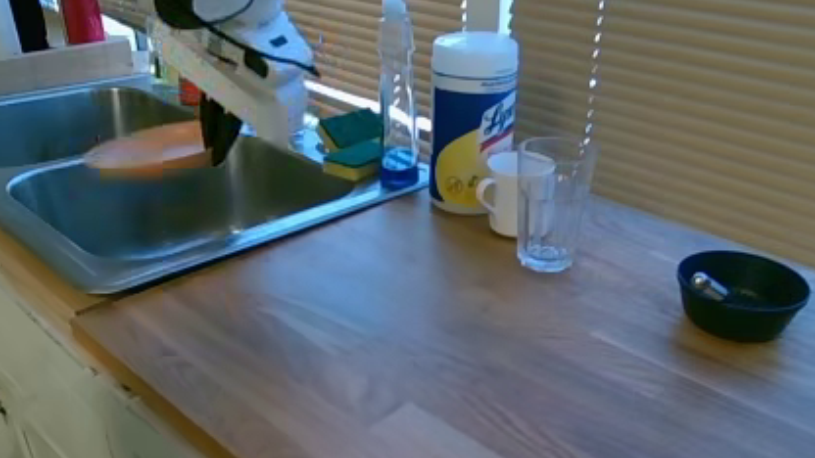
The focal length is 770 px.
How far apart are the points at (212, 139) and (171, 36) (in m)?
0.12
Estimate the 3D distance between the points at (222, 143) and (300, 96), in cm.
14.5
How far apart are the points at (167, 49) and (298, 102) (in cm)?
17.6
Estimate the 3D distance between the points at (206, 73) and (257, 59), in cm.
10.4
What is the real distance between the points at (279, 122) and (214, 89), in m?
0.10
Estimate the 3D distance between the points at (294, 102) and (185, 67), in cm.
15.0
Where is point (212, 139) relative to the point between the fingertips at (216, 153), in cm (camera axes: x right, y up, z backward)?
0.2, 1.0, 2.7
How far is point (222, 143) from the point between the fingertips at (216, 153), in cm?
3.8
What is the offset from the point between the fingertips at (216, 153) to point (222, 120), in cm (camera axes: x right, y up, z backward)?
2.1, 2.5, 5.7
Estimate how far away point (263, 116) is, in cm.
83.0
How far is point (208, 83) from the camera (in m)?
0.85
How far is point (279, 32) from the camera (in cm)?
78.4
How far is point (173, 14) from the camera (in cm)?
66.6
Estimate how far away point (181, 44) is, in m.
0.84
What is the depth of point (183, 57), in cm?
85.2
